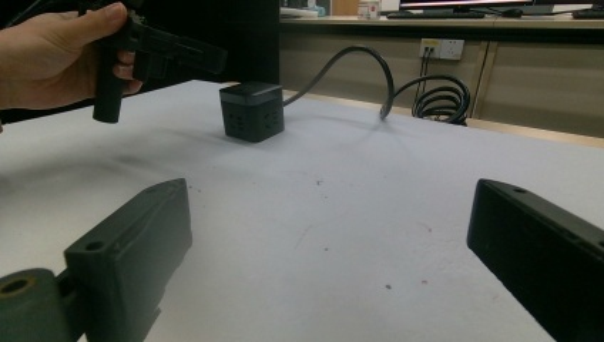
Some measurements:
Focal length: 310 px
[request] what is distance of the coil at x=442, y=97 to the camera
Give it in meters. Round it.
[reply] 0.46 metres
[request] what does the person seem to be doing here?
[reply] someone seems to be holding a black device above the left side of the table.
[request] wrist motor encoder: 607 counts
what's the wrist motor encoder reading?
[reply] the wrist motor encoder reads 607 counts.
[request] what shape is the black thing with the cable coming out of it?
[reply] it's shaped like a cube.
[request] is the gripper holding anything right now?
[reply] no, its jaws are open with nothing between them.
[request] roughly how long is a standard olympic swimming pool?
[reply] an olympic swimming pool is 50 metres long.
